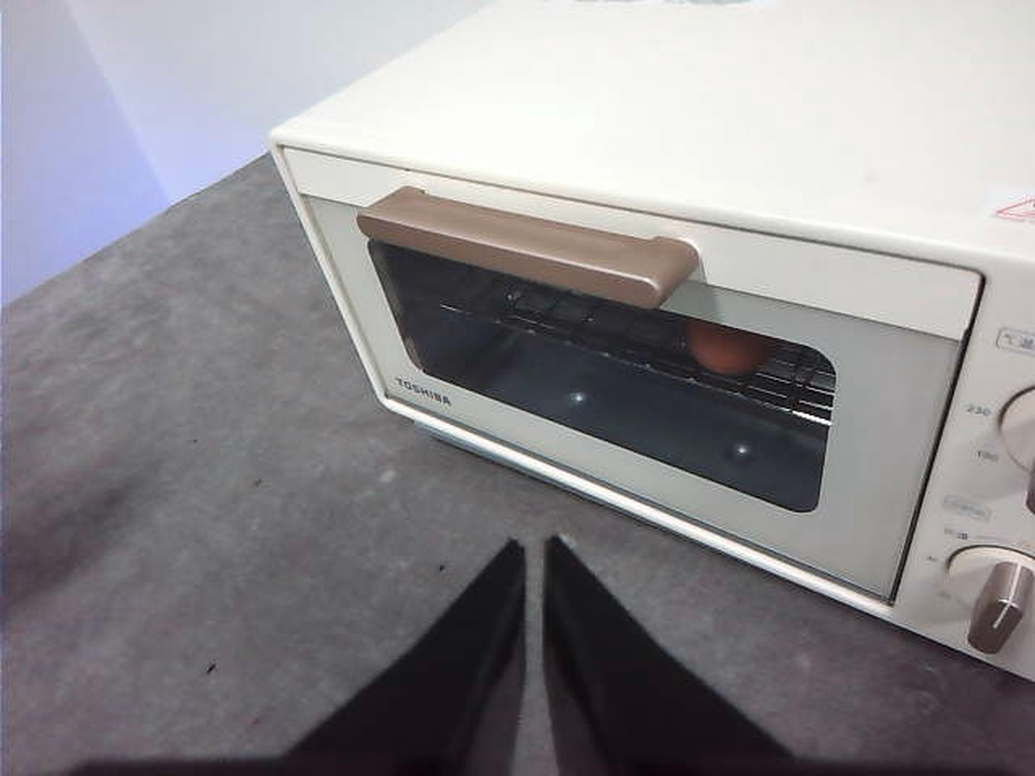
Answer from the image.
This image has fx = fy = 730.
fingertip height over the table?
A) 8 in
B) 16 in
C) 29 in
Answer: A) 8 in
